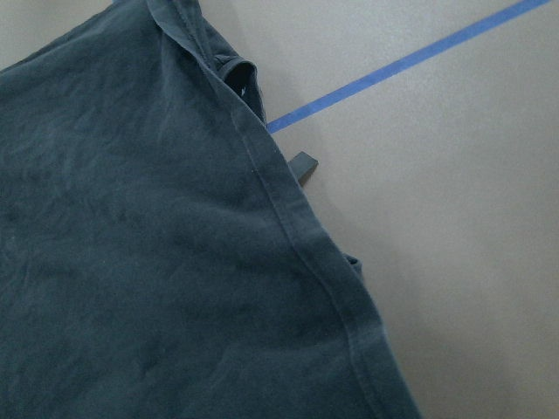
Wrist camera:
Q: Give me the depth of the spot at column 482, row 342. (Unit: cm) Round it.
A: 23 cm
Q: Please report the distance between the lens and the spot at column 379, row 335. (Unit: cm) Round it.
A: 22 cm
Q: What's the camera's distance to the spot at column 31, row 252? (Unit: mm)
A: 342 mm
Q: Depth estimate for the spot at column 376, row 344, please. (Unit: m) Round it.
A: 0.22 m
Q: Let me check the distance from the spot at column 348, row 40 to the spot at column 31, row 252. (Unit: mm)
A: 314 mm
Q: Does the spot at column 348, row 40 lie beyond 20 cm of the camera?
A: Yep
